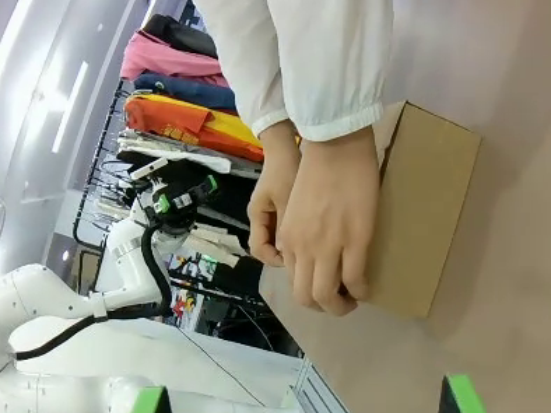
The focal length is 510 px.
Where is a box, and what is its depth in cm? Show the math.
Position in the image: (424, 210)
Endpoints: (383, 308), (433, 114)
Span in pixels = √((433 − 383)² + (308 − 114)²) = 200 px
Real span ≈ 18.1 cm
Distance = focal length × real span ÷ span in pixels = 510 × 18.1 ÷ 200 = 46.2 cm
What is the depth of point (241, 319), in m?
3.938
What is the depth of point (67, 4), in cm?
379.7
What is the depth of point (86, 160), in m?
6.177
